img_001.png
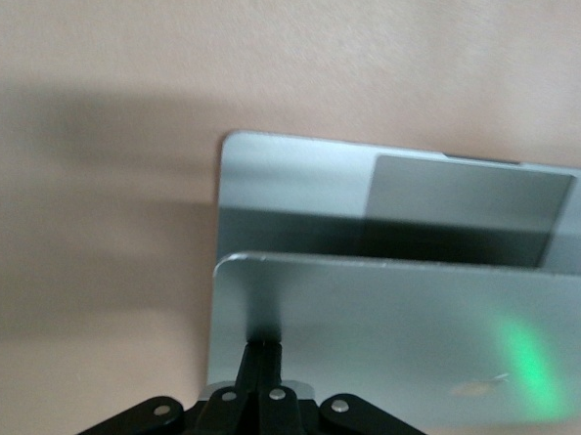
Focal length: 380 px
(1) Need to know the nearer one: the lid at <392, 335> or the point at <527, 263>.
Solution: lid at <392, 335>
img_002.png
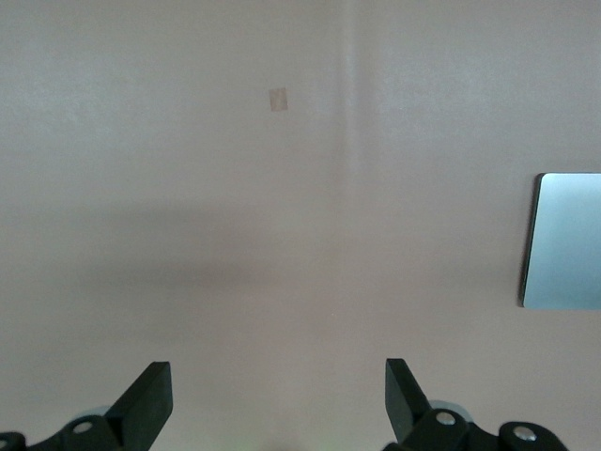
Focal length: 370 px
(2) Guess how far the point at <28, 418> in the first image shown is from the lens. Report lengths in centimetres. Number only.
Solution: 24.4
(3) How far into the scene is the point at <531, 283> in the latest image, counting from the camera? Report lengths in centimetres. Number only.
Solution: 55.7
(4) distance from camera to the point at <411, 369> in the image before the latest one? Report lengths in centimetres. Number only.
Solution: 19.0
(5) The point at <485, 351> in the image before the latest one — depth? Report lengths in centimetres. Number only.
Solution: 19.1
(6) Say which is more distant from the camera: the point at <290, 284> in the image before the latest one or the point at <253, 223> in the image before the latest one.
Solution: point at <253, 223> in the image before the latest one
